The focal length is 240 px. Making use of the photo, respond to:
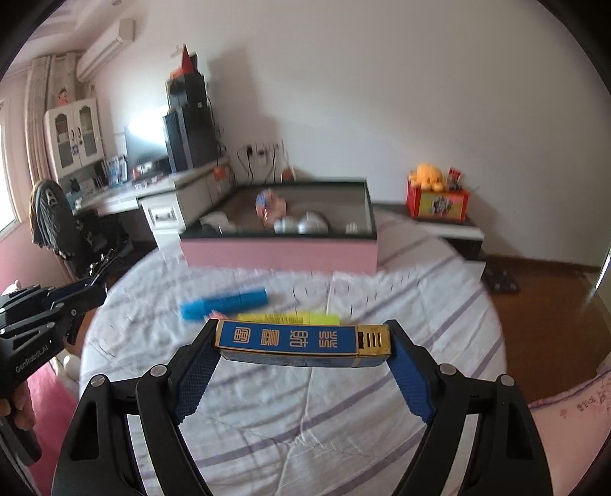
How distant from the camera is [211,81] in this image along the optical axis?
1.074 metres

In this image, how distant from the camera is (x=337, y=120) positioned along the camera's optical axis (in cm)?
111.0

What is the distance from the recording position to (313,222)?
28.8 cm

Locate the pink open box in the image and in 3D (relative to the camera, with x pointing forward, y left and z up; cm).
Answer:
(279, 252), at (29.4, 2.7, 1.1)

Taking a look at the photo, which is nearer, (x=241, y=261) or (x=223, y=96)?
(x=241, y=261)

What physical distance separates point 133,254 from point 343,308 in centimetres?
236.8

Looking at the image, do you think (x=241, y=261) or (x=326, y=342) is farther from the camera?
(x=241, y=261)

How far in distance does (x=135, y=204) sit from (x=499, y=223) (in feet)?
7.366

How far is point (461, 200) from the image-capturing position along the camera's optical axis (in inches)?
38.79

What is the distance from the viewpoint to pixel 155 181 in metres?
1.023

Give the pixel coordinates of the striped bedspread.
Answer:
[382, 382]

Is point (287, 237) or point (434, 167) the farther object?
point (434, 167)

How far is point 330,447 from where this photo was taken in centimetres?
12.4

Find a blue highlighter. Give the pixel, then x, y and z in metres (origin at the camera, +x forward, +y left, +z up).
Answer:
(225, 303), at (0.246, 0.082, -0.047)

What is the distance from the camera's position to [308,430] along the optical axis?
5.40 inches

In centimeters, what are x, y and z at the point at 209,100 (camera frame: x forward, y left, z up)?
(113.9, 57.1, 100.3)

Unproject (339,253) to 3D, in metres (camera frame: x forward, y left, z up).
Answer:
(0.278, -0.046, 0.009)

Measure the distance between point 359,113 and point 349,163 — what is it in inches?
11.90

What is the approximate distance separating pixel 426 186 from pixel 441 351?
1.066 m

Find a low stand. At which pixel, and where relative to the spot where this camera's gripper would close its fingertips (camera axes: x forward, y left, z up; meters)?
(439,225), offset (0.879, -0.683, 0.212)

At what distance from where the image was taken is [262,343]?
0.093 m

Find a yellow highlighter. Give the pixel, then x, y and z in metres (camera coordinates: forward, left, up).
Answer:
(286, 318), at (0.223, 0.013, -0.055)
